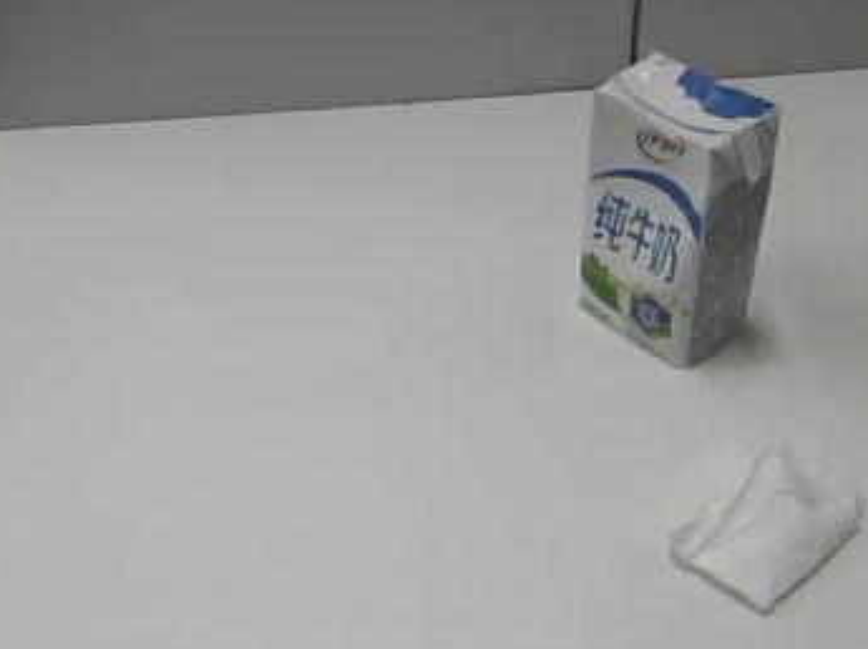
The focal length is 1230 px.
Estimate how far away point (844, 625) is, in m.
0.413
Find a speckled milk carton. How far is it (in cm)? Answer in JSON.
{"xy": [683, 147], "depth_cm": 42.6}
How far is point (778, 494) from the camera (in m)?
0.429
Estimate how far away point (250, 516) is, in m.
0.468
